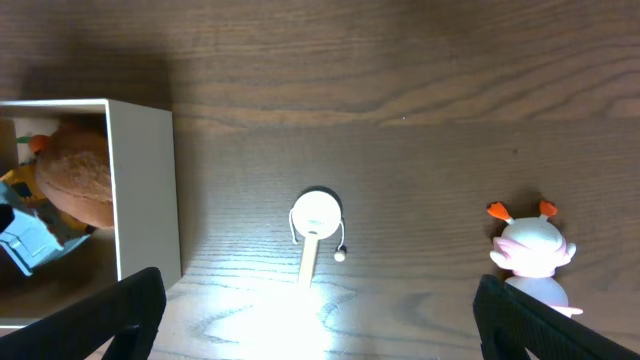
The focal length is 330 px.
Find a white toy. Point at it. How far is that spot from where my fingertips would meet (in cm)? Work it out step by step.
Where the fingertips would meet: pixel (316, 297), depth ≈ 9.5 cm
White toy: pixel (532, 249), depth ≈ 29.5 cm
Ahead = object depth − fingertip depth = 29.5 − 9.5 = 20.0 cm
Right of the fingertips ≈ 19.8 cm
Down from the fingertips ≈ 3.0 cm
Straight-line distance = √(ahead² + right² + down²) = √(20.0² + 19.8² + 3.0²) = 28.3 cm
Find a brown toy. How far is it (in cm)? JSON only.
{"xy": [72, 164], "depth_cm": 27.1}
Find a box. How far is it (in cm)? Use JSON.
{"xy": [138, 245], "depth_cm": 27.7}
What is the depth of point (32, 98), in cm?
35.7
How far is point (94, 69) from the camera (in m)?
0.349
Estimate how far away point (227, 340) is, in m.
0.368
